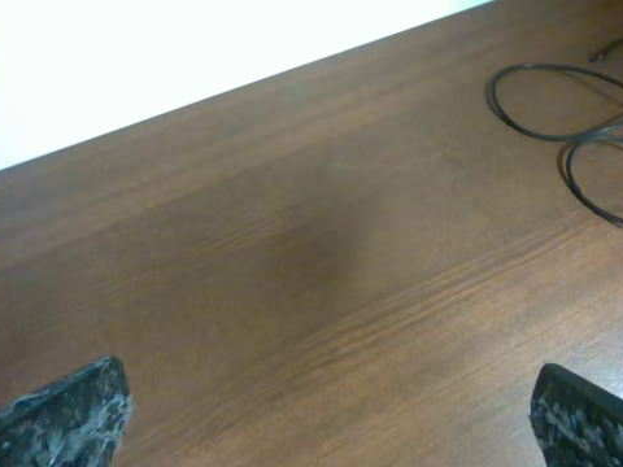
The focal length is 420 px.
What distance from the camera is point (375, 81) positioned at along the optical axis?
0.62 m

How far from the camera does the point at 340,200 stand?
520 mm

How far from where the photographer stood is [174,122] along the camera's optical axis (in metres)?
0.60

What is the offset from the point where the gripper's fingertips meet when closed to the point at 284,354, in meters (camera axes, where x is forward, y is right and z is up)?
(0.335, -0.032, -0.089)

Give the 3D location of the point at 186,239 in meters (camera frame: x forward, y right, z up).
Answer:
(0.504, -0.146, -0.007)

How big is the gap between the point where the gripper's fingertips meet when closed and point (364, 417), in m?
0.34

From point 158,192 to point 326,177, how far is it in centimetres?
21.0

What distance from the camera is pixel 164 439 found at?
39.8cm

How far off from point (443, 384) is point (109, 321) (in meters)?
0.35

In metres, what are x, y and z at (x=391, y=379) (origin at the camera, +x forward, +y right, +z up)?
(0.412, 0.079, -0.144)

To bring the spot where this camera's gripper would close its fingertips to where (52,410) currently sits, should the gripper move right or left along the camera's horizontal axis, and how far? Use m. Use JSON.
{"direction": "left", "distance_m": 0.048}

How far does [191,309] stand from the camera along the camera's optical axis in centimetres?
46.1

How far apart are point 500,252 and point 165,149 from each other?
44.5 centimetres

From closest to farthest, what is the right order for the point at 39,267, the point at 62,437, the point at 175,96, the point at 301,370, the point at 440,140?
the point at 62,437, the point at 301,370, the point at 39,267, the point at 440,140, the point at 175,96

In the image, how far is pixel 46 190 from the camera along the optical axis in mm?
549

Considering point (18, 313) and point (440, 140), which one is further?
point (440, 140)

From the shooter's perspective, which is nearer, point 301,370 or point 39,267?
point 301,370

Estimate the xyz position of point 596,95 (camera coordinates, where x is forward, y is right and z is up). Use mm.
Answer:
(592, 420, 204)

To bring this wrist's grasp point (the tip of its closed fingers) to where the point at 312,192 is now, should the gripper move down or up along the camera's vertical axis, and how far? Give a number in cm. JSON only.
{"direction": "up", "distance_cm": 8.5}

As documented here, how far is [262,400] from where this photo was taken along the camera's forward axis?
0.41 meters

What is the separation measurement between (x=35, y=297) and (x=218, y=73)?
0.36 m

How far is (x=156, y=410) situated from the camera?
1.346ft

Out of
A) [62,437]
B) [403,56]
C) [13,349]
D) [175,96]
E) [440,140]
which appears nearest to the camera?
[62,437]

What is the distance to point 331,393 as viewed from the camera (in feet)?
1.34

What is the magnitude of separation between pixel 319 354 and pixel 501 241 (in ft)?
0.81

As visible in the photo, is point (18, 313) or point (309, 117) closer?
point (18, 313)

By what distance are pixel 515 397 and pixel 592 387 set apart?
0.37 m
